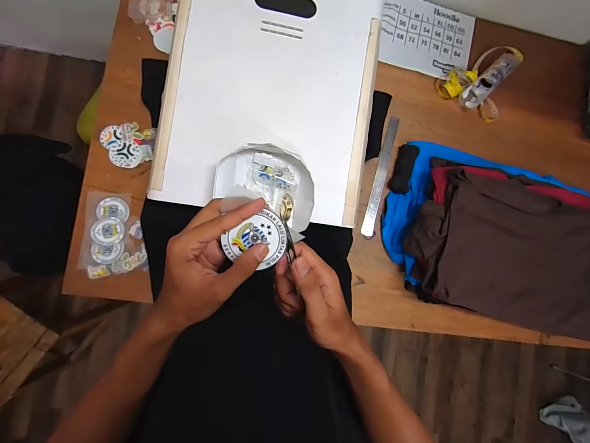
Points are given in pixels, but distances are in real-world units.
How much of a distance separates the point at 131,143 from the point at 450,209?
2.479ft

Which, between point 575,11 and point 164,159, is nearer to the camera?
point 164,159

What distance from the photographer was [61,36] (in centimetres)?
137.3

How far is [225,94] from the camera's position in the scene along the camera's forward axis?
55.5 cm

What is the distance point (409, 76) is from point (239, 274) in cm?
78.1

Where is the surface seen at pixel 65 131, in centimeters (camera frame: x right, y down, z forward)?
(-113.4, -44.4, 141.2)

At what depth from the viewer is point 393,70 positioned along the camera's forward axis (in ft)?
2.59

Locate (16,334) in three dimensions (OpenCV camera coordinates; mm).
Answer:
(-825, 336, 849)

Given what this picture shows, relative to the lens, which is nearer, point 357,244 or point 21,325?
point 357,244

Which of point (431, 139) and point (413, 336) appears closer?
point (431, 139)

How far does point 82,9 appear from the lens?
1377 mm

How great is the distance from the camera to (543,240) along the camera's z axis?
2.246 feet

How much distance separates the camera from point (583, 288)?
69.2cm

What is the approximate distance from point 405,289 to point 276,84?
58.4 cm

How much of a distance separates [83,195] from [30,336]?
1.780ft

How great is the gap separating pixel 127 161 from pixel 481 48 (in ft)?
3.29

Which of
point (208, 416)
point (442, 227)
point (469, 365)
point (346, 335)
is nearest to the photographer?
point (346, 335)

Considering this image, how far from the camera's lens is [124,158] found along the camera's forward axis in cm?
67.6

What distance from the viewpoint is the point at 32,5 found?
4.171 feet

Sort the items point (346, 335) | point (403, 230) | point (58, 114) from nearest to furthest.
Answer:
point (346, 335)
point (403, 230)
point (58, 114)

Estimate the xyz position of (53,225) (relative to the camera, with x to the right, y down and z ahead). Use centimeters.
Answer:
(-85.1, 1.3, 100.8)

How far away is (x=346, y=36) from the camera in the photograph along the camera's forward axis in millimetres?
579

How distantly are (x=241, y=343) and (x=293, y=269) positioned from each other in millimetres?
207
